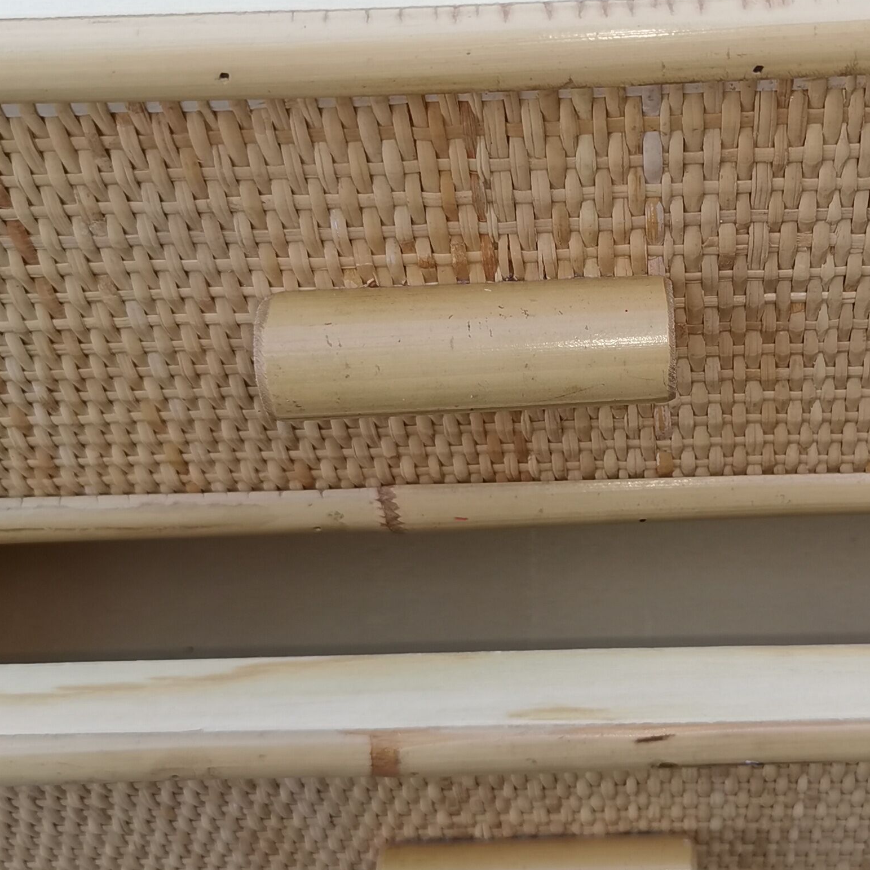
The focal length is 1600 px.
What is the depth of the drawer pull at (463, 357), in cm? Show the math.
Edges: (254, 357), (674, 339)
Actual size: about 9.2 cm
Size in pixels = sqrt((674 - 254)^2 + (357 - 339)^2) = 420 px
Distance from the camera = focal length * actual size / size in pixels = 1600 * 9.2 / 420 = 35.0 cm
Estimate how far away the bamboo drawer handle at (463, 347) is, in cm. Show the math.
Edges: (252, 355), (673, 339)
Actual size: about 9.2 cm
Size in pixels = sqrt((673 - 252)^2 + (355 - 339)^2) = 421 px
Distance from the camera = focal length * actual size / size in pixels = 1600 * 9.2 / 421 = 35.0 cm
